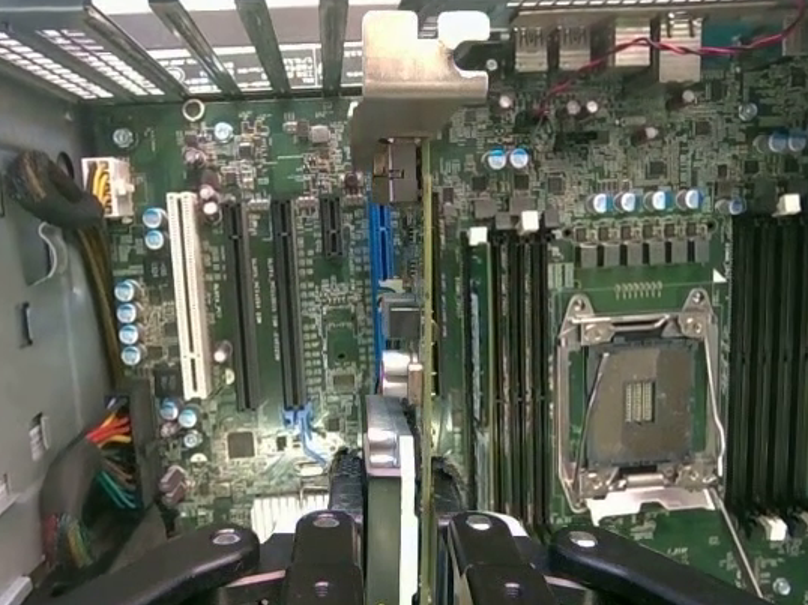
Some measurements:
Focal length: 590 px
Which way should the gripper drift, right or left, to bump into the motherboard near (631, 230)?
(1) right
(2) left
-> 1
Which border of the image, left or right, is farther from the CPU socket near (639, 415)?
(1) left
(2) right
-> 1
